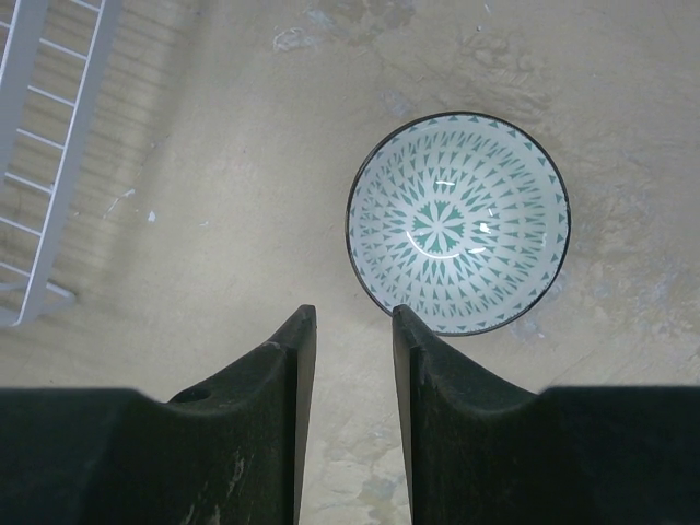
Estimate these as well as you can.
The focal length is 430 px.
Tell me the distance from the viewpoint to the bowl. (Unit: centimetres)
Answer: The bowl appears at a camera distance of 27.0 cm.
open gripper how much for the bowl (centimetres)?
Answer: Width-wise, the bowl comes in at 11.6 cm.
